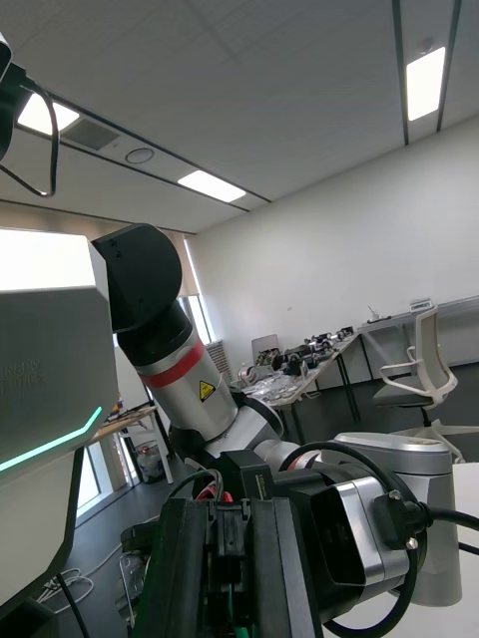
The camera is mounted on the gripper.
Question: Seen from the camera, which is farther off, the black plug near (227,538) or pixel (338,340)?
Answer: Pixel (338,340).

